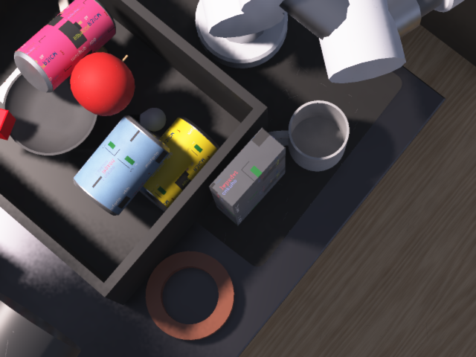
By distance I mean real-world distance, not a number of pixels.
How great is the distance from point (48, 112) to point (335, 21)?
1.304ft

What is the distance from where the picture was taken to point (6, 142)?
1624 millimetres

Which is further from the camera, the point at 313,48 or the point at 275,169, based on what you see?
the point at 313,48

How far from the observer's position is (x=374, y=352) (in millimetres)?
2490

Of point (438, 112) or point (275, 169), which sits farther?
point (438, 112)

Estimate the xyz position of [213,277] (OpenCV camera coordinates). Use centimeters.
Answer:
(-3.2, 12.9, 156.4)

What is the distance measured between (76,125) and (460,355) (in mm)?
1237

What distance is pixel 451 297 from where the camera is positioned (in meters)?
2.503

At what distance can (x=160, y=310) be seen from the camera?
155.9 cm

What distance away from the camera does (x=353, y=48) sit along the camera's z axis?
4.590 feet

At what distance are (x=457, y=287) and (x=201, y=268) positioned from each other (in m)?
1.073

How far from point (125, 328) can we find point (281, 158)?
1.062 feet

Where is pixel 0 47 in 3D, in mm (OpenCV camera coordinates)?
(-327, -181, 1646)

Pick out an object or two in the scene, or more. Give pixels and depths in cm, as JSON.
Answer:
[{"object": "can", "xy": [121, 166], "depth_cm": 147.4}]

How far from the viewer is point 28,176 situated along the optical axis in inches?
63.58

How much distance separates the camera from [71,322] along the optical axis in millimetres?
1585

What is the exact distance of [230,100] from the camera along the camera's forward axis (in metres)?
1.525

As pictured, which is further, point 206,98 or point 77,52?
point 206,98
